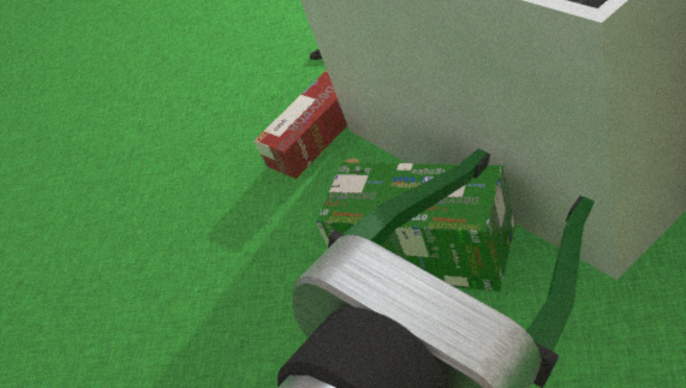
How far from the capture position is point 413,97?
58.8cm

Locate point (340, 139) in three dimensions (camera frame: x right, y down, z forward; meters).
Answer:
(-0.003, -0.054, 0.729)

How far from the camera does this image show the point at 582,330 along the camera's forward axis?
515 mm

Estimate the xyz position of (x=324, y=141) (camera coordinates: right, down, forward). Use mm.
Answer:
(-18, -52, 721)

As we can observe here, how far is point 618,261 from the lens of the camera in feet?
1.714

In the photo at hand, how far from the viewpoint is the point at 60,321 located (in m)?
0.667

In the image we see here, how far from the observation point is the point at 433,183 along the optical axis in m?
0.412

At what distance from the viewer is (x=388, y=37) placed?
557mm

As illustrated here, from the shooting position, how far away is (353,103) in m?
0.684

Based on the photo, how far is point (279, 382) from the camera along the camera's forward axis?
1.031ft

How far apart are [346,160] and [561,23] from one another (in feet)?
1.059

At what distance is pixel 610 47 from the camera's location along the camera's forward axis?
1.312 ft

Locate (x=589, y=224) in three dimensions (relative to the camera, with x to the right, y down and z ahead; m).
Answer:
(0.168, 0.021, 0.515)
